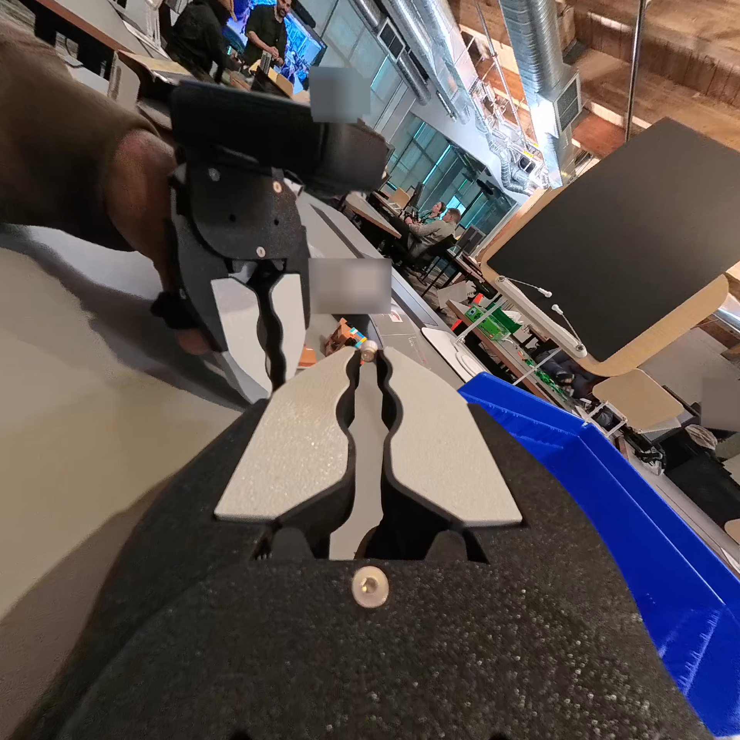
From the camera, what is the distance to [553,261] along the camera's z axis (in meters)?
0.586

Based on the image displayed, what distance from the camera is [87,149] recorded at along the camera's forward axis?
0.171 m

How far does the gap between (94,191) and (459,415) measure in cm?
23.4

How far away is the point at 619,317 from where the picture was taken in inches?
20.81

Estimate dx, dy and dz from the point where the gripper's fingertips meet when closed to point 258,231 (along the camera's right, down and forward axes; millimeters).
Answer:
(-66, -73, 38)

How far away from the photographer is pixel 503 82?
14.725 feet

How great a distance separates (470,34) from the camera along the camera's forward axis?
4.579 metres

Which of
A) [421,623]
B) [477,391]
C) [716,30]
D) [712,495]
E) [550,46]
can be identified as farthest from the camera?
[550,46]

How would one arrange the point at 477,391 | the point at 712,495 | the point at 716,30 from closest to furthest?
the point at 477,391 → the point at 712,495 → the point at 716,30

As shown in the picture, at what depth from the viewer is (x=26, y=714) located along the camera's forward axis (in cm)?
9.1

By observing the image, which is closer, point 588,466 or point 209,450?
point 209,450

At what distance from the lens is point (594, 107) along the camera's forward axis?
13.566 feet

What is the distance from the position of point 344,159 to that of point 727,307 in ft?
23.823

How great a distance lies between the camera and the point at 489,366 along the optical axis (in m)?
1.887

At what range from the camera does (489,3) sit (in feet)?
12.896

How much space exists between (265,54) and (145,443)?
15.626 feet

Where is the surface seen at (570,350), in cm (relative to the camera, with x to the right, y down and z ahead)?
(35.3, -3.5, 54.5)

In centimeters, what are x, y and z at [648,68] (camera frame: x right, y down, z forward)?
(302.4, -327.1, 336.7)

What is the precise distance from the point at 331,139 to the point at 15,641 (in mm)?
199

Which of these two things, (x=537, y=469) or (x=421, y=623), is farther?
(x=537, y=469)

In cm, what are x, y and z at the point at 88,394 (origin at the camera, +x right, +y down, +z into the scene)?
(-14.7, 1.3, 16.3)

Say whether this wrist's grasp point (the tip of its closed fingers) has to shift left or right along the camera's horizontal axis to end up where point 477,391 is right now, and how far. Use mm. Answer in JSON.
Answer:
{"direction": "right", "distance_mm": 96}

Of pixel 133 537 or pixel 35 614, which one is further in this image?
pixel 35 614

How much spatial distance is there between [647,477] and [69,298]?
207.1 centimetres

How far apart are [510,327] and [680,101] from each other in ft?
11.936

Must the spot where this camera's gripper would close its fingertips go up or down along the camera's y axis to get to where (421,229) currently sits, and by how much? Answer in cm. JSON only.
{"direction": "up", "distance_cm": 176.6}

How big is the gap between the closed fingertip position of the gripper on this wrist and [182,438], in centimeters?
12.1
